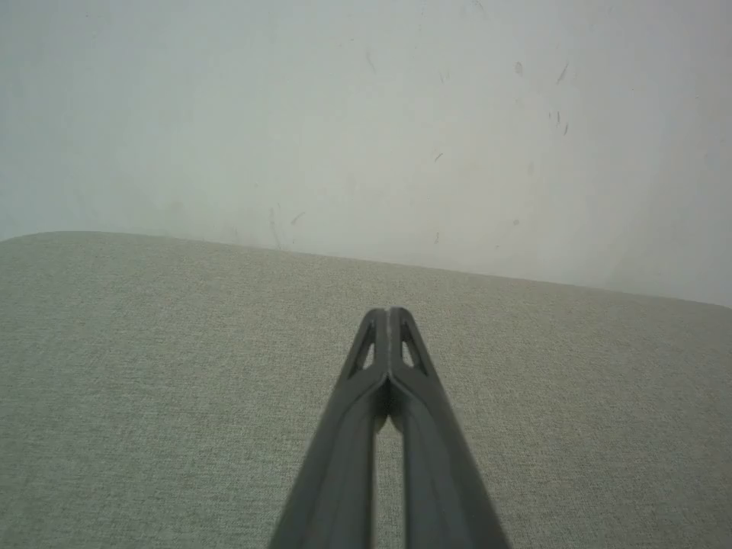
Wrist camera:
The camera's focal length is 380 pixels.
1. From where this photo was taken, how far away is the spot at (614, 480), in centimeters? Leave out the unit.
22.3
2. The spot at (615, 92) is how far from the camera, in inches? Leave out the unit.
19.3
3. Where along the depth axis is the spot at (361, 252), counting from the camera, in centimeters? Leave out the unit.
63.4
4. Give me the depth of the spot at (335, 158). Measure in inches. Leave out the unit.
21.8
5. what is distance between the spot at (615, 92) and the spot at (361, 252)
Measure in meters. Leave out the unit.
0.448
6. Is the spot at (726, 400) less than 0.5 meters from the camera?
Yes.
